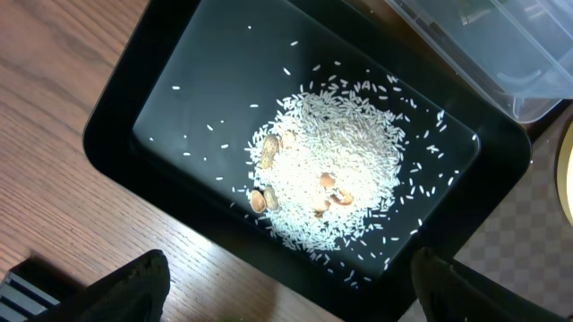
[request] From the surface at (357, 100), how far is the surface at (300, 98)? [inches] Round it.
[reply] around 2 in
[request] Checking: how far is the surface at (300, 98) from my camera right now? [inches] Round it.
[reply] around 9 in
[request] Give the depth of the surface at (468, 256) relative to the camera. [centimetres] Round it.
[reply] around 25 cm
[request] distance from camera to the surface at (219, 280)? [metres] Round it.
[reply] around 0.27 m
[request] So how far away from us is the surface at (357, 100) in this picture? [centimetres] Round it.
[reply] around 23 cm
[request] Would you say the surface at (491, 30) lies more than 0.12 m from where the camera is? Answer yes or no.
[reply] yes
